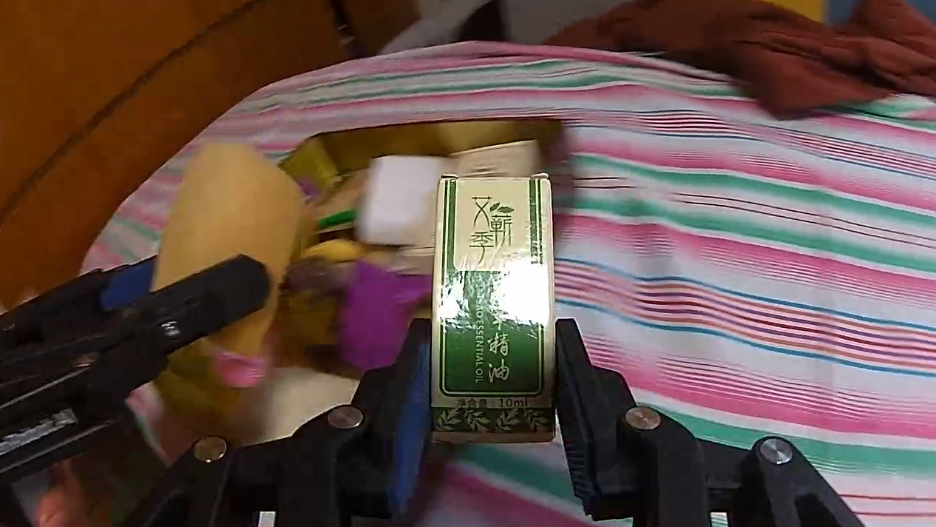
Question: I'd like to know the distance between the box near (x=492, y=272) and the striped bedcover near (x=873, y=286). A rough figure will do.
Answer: 240 millimeters

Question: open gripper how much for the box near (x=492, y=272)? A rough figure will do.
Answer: 30 millimeters

